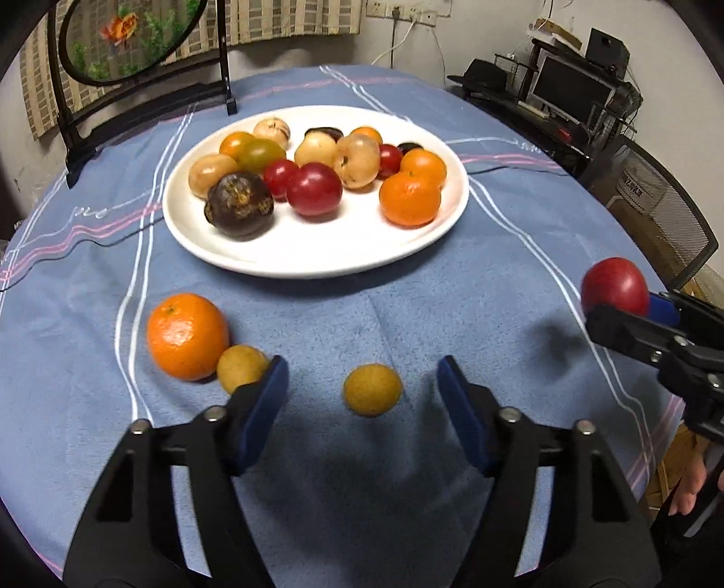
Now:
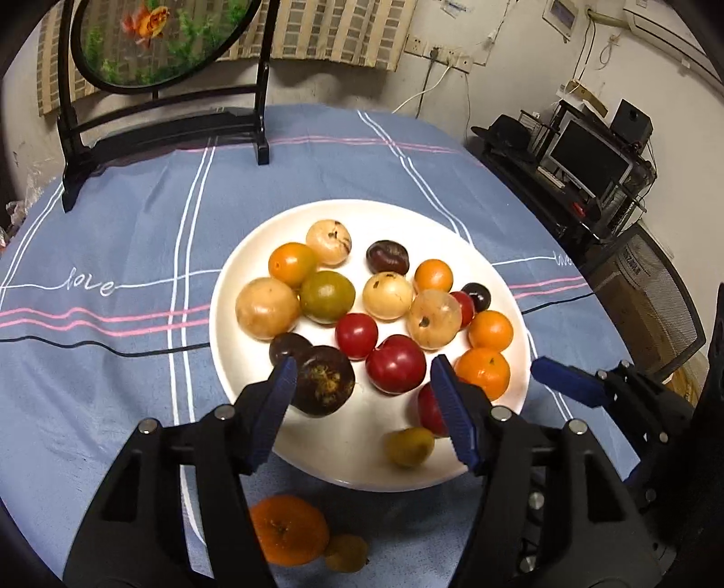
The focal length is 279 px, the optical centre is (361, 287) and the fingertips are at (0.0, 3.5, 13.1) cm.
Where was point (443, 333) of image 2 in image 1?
[359, 162]
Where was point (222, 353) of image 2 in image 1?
[171, 208]
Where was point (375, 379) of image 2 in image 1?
[295, 203]
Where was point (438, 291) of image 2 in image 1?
[354, 134]
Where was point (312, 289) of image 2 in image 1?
[247, 152]
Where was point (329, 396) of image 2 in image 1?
[241, 208]
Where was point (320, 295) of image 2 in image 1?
[252, 154]
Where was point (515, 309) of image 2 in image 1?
[452, 155]
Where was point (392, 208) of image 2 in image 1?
[330, 107]
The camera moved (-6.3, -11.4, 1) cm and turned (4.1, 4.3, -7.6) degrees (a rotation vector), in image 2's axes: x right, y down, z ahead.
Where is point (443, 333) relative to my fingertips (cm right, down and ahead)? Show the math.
In image 1: (359, 162)
Lens distortion: too large to triangulate
Depth by eye ≈ 19.3 cm
Right of the camera ≈ 5.9 cm
Down from the camera ≈ 3.3 cm
Offset = (right, down, depth) − fingertips = (5.9, 3.3, 19.3) − (0.0, 3.5, 13.1) = (5.9, -0.2, 6.2) cm
Would closing now pinch that exact spot? no
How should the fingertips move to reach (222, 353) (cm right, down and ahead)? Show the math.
In image 1: (171, 208)
Lens distortion: too large to triangulate
Depth by eye ≈ 15.1 cm
Right of the camera ≈ -8.5 cm
Down from the camera ≈ 4.0 cm
Offset = (right, down, depth) − fingertips = (-8.5, 4.0, 15.1) − (0.0, 3.5, 13.1) = (-8.5, 0.5, 2.0) cm
Would closing now pinch that exact spot? no
